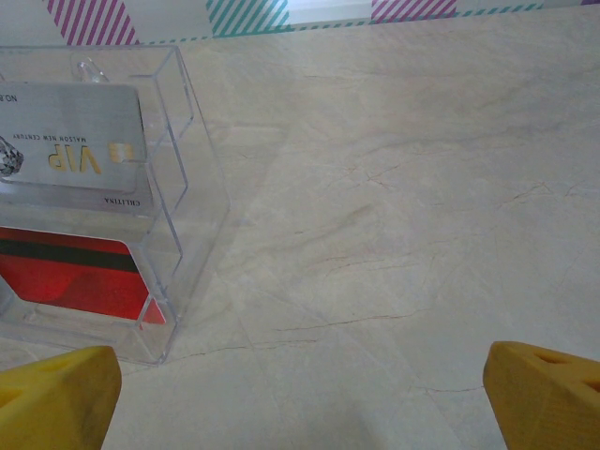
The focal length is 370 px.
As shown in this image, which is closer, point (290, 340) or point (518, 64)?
point (290, 340)

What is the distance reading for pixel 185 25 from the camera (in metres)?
0.404

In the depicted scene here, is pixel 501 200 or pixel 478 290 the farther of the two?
pixel 501 200

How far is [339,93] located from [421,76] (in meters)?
0.069

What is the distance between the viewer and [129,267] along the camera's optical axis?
0.508ft

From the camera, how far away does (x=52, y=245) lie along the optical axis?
160 mm

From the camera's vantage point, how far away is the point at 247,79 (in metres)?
0.324

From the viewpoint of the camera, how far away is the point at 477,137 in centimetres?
24.5

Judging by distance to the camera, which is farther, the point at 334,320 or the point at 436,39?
the point at 436,39

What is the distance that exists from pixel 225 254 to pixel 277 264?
30 millimetres

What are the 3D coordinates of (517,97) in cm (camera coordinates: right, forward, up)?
(16.3, 26.9, 9.5)

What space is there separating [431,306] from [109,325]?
0.158 meters

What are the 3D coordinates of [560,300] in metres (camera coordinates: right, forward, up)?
(0.121, 0.167, -0.034)

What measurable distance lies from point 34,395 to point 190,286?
0.411 ft

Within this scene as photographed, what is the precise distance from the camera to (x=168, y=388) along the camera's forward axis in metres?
0.160

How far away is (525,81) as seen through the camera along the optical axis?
28.0 cm

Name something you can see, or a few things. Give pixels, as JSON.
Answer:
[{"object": "clear box", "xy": [112, 187]}]

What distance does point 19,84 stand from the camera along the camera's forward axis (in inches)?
6.34
